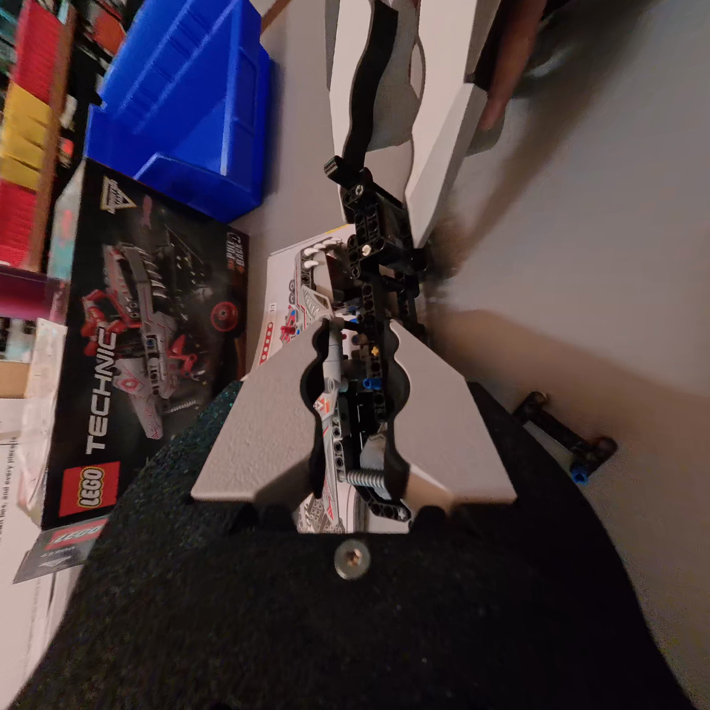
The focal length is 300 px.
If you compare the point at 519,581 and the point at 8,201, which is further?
the point at 8,201

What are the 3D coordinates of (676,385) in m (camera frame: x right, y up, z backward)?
(0.137, -0.013, -0.127)

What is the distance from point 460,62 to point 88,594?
178 millimetres

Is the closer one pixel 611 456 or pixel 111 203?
pixel 611 456

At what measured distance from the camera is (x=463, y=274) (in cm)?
18.7

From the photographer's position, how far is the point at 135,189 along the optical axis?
0.247 m

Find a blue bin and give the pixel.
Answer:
(184, 96)

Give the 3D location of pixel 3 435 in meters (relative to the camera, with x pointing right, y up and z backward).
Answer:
(-0.312, -0.071, -0.264)

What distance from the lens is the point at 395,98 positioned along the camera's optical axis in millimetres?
167

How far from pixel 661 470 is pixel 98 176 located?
15.32 inches

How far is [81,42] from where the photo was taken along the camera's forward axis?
5.033 ft

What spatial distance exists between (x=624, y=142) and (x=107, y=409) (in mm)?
350

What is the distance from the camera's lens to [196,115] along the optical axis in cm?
42.7

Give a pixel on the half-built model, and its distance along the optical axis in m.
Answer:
(371, 299), 0.153 m

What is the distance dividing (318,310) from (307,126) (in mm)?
245

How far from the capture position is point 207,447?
73mm

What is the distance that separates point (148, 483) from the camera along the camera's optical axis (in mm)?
65

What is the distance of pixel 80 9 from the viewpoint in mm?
3175

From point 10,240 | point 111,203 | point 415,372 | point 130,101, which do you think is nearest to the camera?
point 415,372
